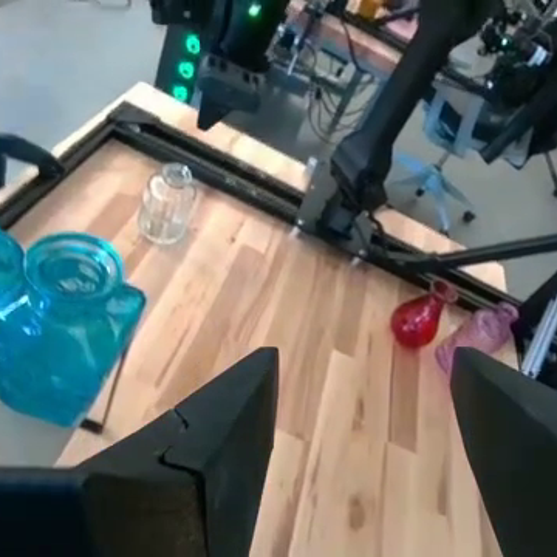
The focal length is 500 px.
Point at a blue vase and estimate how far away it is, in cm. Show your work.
Position in the image: (56, 331)
Edge pixels: (12, 297), (117, 360)
Size in the image = √((117 − 12)² + (360 − 297)²) = 122 px
Physical size ≈ 6.1 cm
Distance from the camera = focal length × physical size ÷ size in the image = 500 × 6.1 ÷ 122 = 25.0 cm
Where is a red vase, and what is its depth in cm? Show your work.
Position in the image: (413, 324)
Edge pixels: (397, 337), (457, 294)
Size in the image = √((457 − 397)² + (337 − 294)²) = 74 px
Physical size ≈ 10.7 cm
Distance from the camera = focal length × physical size ÷ size in the image = 500 × 10.7 ÷ 74 = 72.3 cm
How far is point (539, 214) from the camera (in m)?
3.46
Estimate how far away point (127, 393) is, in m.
0.51
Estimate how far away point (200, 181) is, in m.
0.78
